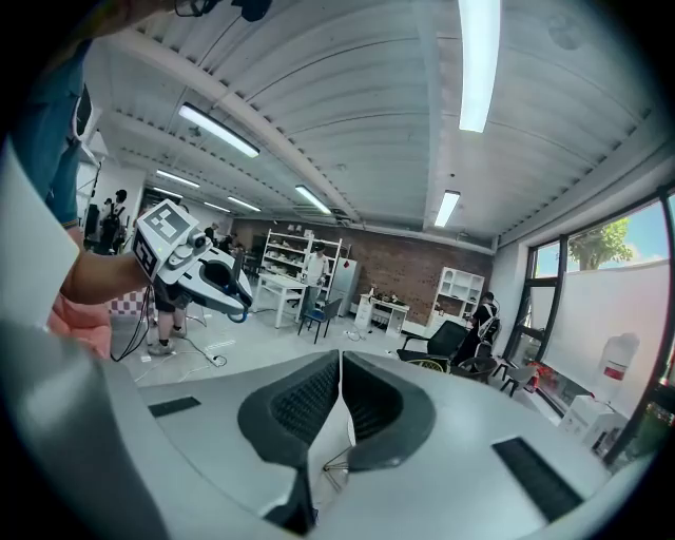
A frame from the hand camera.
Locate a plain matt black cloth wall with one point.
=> Not found.
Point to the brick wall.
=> x=401, y=264
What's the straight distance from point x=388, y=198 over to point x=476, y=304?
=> Roughly 3.47 meters.
